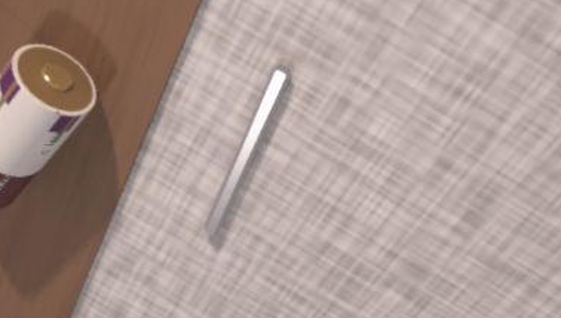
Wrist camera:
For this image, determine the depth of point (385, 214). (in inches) 8.9 inches
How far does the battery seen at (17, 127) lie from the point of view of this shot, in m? 0.205 meters
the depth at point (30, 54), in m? 0.208 meters
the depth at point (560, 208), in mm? 210 millimeters
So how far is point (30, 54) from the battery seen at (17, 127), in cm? 2.1 centimeters
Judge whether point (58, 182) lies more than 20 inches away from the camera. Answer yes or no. no
